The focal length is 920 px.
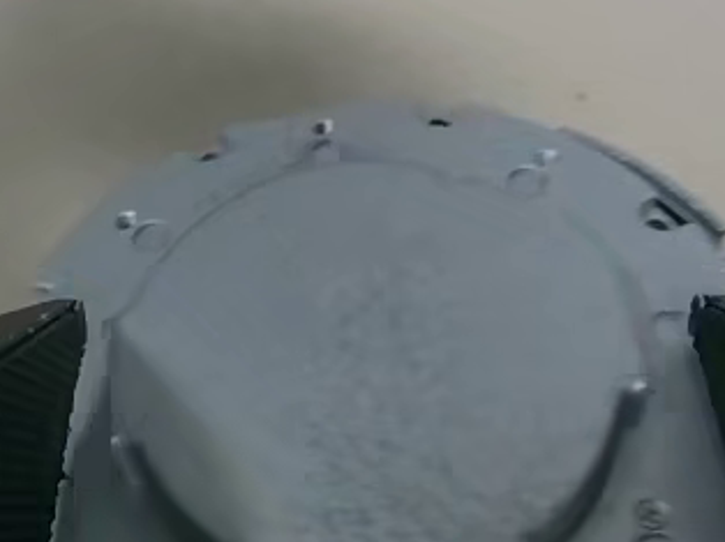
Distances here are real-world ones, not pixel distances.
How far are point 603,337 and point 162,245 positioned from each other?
5.4 cm

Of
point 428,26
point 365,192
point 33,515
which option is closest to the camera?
point 33,515

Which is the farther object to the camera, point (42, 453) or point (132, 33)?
point (132, 33)

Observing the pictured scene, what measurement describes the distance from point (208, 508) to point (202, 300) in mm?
25

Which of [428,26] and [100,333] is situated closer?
[100,333]

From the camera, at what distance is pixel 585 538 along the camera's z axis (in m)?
0.091

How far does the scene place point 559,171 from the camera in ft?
0.389

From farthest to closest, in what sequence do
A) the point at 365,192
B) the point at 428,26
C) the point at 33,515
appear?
the point at 428,26 → the point at 365,192 → the point at 33,515

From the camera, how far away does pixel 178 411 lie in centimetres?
9.9

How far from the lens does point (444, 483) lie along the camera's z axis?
9.2 centimetres

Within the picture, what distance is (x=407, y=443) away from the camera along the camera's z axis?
94 millimetres

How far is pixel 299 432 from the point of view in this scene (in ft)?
0.313

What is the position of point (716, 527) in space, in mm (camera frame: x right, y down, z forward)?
(34, 25, 92)

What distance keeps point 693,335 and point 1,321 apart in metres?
0.074

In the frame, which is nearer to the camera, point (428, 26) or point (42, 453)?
point (42, 453)

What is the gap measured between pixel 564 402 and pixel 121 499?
0.157 feet

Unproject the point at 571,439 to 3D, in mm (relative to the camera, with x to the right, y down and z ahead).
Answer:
(21, 17, 95)

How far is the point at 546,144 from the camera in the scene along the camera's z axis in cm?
12.2

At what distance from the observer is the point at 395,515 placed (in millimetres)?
90

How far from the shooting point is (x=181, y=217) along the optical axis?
0.116 metres

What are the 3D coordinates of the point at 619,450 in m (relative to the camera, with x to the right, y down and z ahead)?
(0.026, 0.018, 0.096)

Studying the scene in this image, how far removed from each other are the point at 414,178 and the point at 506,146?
1.5 cm
